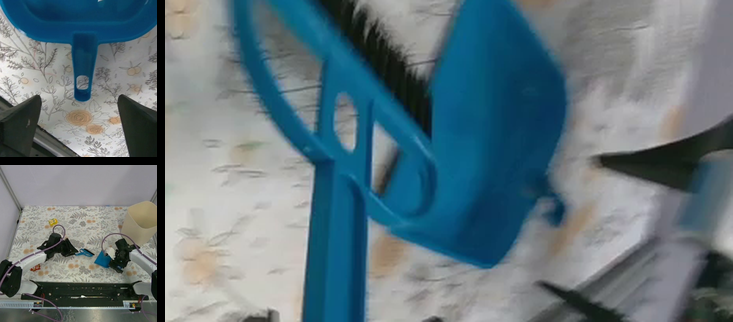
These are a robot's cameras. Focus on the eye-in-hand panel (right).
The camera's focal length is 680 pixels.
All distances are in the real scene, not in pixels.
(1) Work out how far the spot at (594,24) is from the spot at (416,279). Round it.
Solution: about 8 in
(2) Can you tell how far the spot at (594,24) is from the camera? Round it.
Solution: about 18 in
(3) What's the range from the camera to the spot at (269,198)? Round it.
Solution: about 10 in
